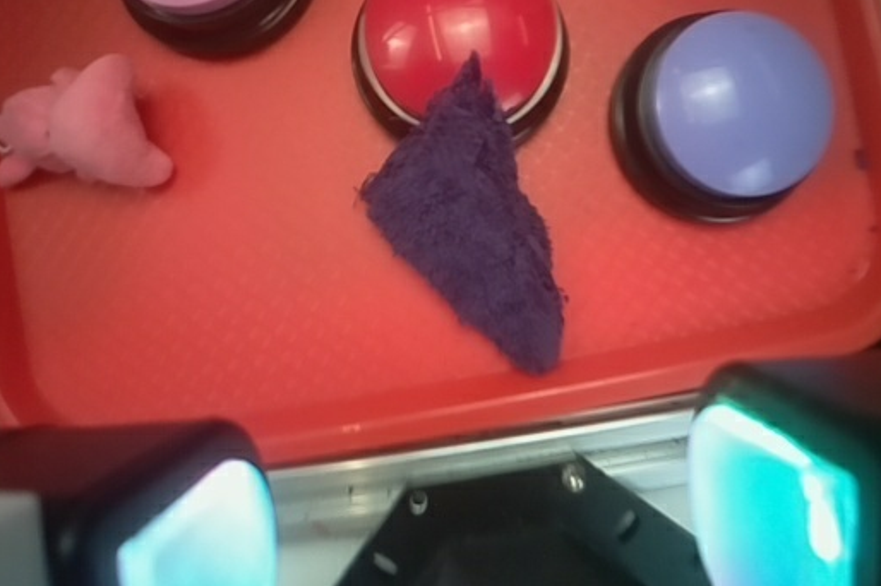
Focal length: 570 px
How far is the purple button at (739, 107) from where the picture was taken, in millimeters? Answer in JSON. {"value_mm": 208}
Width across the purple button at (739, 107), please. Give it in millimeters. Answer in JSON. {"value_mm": 73}
